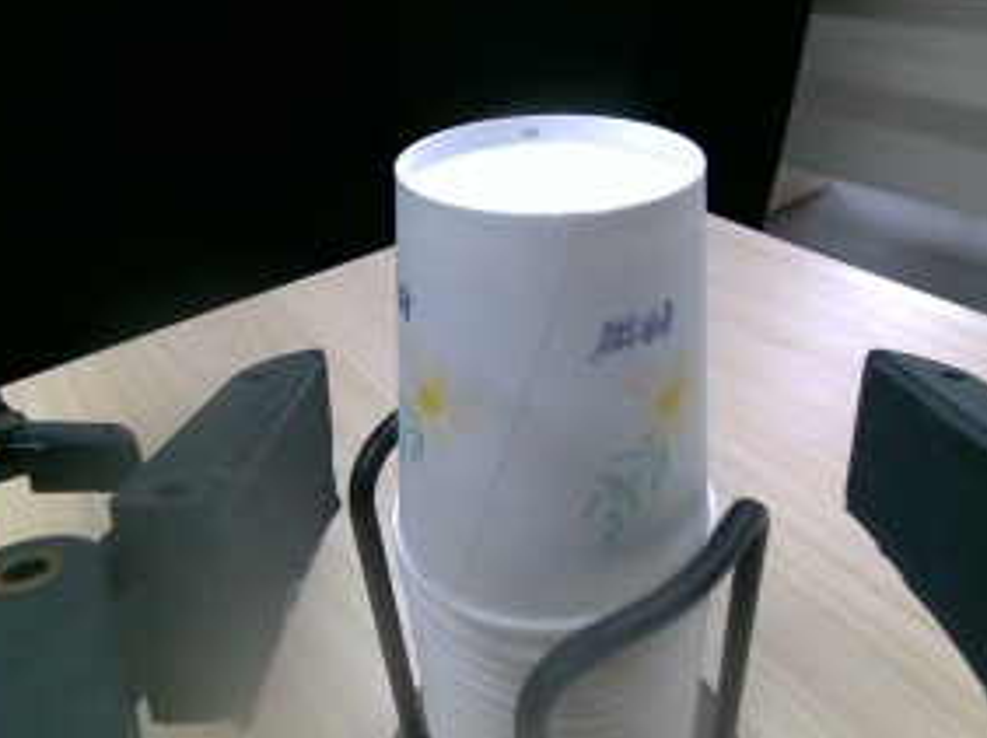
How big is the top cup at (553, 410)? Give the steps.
Real size: about 9.7 cm
Edge pixels: (549, 116), (556, 616)
Apparent size = sqrt((556 - 549)^2 + (616 - 116)^2) = 500 px
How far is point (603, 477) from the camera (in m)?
0.131
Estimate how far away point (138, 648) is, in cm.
7.0
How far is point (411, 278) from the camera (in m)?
0.127
